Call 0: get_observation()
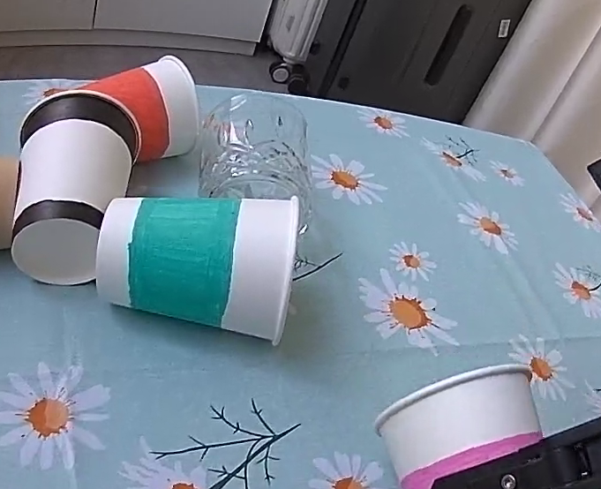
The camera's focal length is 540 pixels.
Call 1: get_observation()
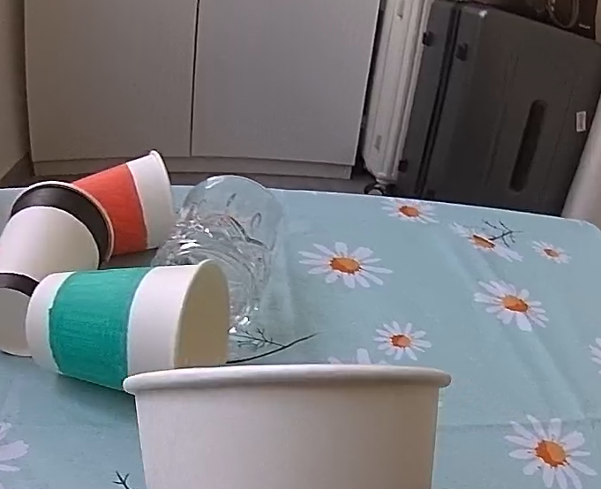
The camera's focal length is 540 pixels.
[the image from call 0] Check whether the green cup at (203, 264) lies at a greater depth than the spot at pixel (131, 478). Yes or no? Yes
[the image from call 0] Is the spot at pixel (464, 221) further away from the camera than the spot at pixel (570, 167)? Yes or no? No
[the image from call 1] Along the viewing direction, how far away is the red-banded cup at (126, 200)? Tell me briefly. The distance between the lens and the red-banded cup at (126, 200) is 0.356 meters.
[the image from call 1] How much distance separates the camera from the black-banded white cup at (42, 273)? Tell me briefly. The camera is separated from the black-banded white cup at (42, 273) by 0.273 meters.
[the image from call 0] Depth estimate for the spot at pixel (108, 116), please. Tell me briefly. The distance from the camera to the spot at pixel (108, 116) is 0.291 meters.
